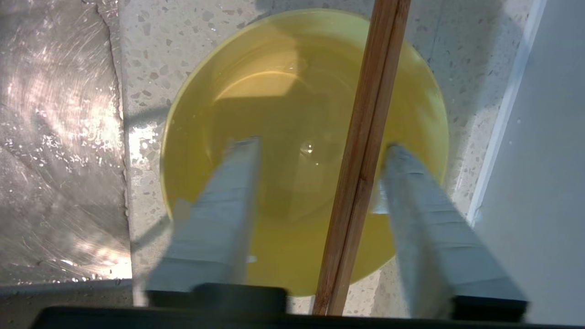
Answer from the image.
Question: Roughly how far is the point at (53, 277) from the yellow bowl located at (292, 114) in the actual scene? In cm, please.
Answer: 40.6cm

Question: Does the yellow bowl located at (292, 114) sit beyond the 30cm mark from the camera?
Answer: No.

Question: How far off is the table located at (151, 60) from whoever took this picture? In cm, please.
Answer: Estimated at 13.6cm.

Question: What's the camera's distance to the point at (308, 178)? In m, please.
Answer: Roughly 0.165m.

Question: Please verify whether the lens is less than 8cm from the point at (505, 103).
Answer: No.

